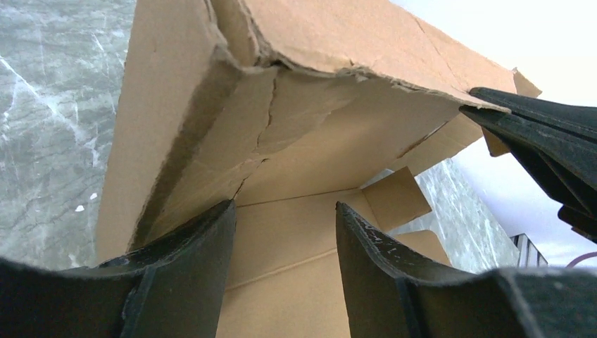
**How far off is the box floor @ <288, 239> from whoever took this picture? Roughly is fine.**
26 cm

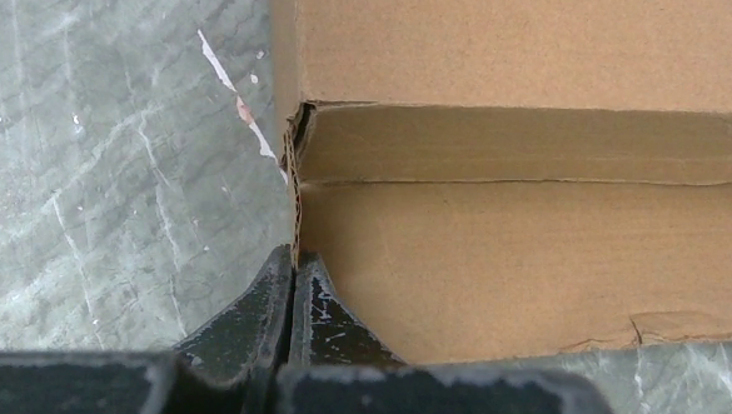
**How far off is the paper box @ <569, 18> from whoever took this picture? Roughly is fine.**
14 cm

